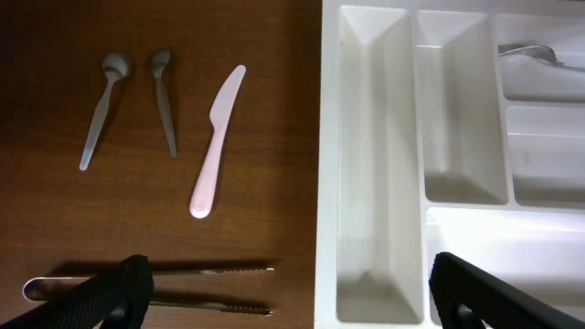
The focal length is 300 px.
Find: distance between gripper tips and the large shiny steel spoon at pixel <116, 65>. Measure in cm. Leave out the unit.
33.3
Determine if the end effector, advanced 9 centimeters along its pointing direction, would still be short of the pale pink plastic knife at pixel <202, 199>. (Y/N)
Y
distance left right from fingers to the pale pink plastic knife at pixel <202, 199> (cm)? Leave out the unit. Positive means right.
-9.1
